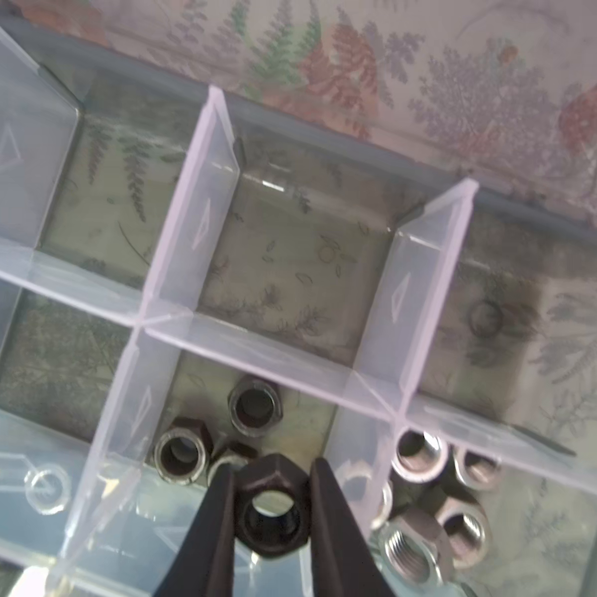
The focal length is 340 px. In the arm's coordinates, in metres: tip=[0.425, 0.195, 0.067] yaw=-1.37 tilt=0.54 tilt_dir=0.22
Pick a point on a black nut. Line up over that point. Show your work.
Black nut: pixel (274, 536)
Where the gripper would land: (270, 483)
Error right in the image: about 0.001 m
Error up in the image: about -0.010 m
Image right, in the arm's axes = (cos(yaw), sin(yaw)) = (cos(-1.37), sin(-1.37)) = (0.199, -0.980)
Image up, in the arm's axes = (-sin(yaw), cos(yaw)) = (0.980, 0.199)
Move = error right * image right + error up * image up = 0.001 * (0.199, -0.980) + (-0.010) * (0.980, 0.199) = (-0.010, -0.003) m
Goal = tip + move = (0.425, 0.195) + (-0.010, -0.003) = (0.415, 0.192) m
Length of the move = sqrt((-0.010)^2 + (-0.003)^2) = 0.010 m
Lined up to begin with (within 0.02 m)? 0.010 < 0.02, so yes
